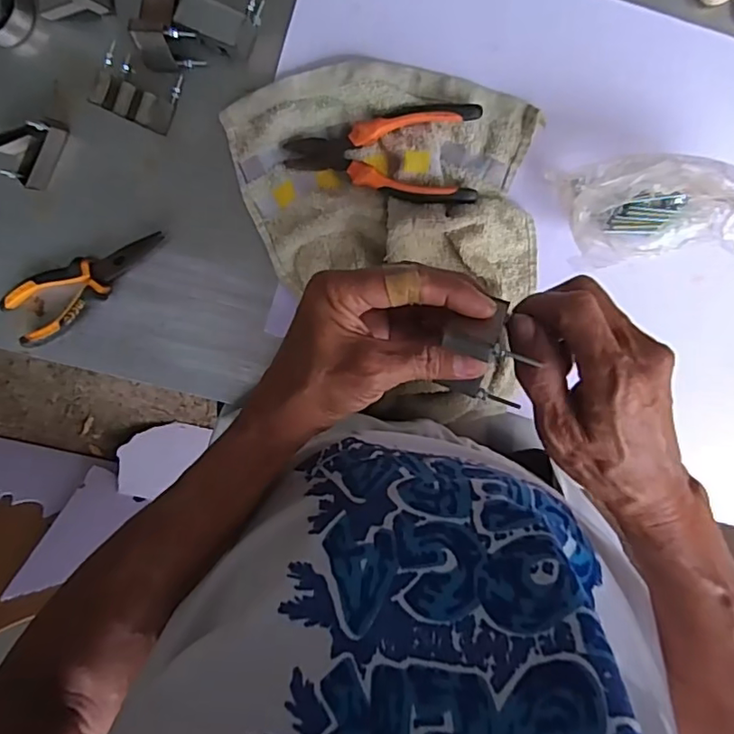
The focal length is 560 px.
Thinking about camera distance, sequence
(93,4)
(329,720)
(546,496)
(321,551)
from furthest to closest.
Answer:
(93,4) → (546,496) → (321,551) → (329,720)

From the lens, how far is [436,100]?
433mm

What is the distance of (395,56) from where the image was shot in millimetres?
435

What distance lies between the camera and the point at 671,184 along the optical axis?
1.275ft

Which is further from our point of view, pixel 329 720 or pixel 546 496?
pixel 546 496

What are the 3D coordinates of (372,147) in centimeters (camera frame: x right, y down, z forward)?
(0.4, -17.9, 44.7)

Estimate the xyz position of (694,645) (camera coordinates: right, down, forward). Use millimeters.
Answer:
(175, 149, 334)

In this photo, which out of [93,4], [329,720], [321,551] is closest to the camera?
[329,720]

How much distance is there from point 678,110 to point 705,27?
0.060 meters

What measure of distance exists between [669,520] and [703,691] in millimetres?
101

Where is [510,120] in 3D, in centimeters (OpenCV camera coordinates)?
(11.2, -19.5, 44.1)

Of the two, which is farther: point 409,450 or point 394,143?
point 394,143

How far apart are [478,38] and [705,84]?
0.177 m

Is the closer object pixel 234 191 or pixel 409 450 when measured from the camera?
pixel 409 450

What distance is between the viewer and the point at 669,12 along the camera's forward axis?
1.427 feet

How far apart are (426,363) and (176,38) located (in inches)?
12.47

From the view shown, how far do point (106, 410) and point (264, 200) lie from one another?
3.369ft

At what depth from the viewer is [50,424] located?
4.332 ft

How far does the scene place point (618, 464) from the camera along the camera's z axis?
0.299 meters

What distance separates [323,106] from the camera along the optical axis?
1.431ft

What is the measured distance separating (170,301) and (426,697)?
367 millimetres

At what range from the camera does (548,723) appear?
239 millimetres

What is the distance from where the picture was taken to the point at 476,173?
0.449m
